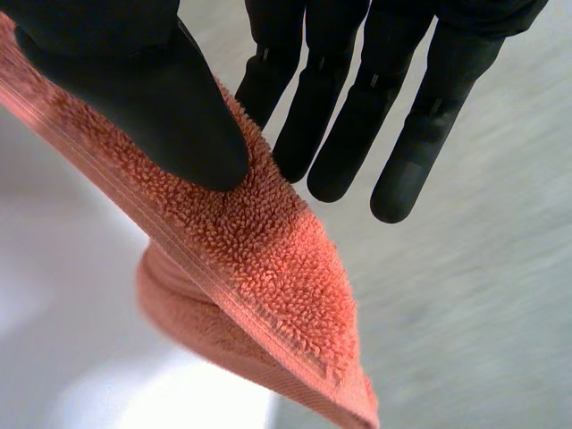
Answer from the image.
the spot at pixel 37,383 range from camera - 27.1 centimeters.
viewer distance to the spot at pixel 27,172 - 39.2 centimeters.
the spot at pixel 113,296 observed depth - 38.8 centimeters.
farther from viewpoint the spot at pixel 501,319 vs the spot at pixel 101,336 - The spot at pixel 501,319.
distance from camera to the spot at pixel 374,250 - 61.1 centimeters.
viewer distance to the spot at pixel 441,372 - 63.7 centimeters.
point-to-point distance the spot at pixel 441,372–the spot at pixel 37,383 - 62.4 centimeters.
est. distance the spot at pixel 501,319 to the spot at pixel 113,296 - 61.3 centimeters.
